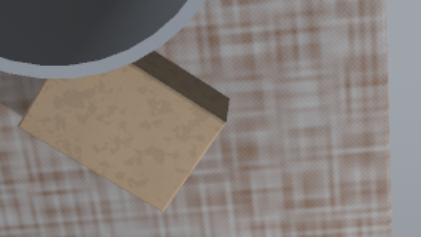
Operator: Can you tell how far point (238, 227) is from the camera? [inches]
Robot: Roughly 10.1in.
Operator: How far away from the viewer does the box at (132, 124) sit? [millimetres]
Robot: 214mm.
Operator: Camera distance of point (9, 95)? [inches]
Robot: It's about 9.6in away.
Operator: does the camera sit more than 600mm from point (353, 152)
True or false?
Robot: False
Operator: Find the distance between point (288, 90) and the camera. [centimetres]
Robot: Somewhere near 23.4cm.
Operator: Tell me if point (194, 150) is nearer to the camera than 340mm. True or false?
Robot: True
